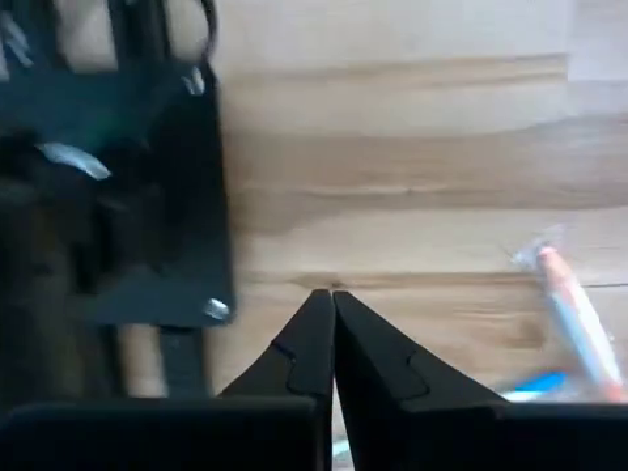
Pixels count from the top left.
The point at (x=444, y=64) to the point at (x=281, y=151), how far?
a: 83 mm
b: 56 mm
a
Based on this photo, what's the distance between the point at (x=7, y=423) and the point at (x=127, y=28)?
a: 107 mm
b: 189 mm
b
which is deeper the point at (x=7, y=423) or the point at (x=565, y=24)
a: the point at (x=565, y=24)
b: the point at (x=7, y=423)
a
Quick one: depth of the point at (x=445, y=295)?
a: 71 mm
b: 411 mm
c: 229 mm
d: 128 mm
c
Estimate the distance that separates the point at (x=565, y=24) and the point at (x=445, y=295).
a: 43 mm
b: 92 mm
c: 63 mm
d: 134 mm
d
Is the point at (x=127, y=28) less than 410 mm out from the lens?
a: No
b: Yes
b
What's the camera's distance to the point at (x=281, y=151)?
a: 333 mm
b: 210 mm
b
